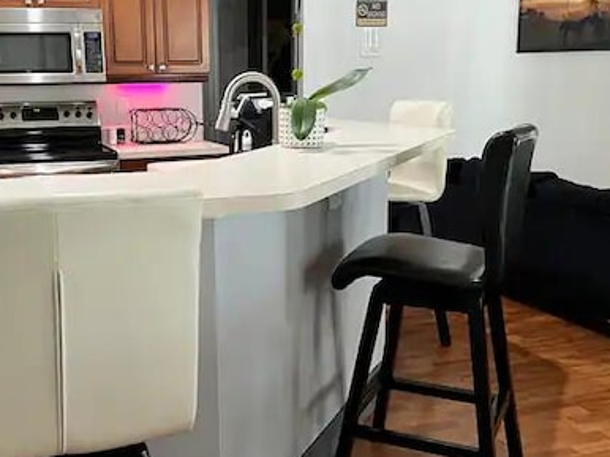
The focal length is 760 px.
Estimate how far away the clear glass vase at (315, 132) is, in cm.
250.8
